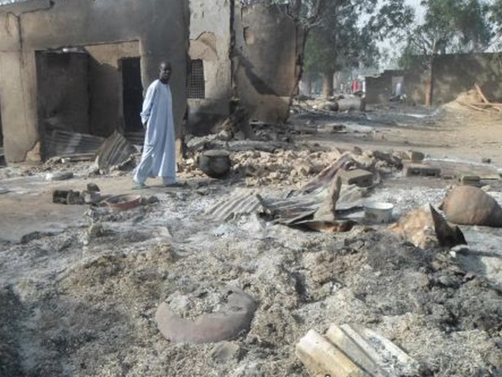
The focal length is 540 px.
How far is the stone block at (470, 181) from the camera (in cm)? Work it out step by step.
Endpoints: (459, 179), (480, 180)
True span ≈ 27.8 cm
Span in pixels = √((480 - 459)² + (180 - 179)²) = 21 px
Distance from the camera = focal length · true span / span in pixels = 540 · 27.8 / 21 = 714.9 cm
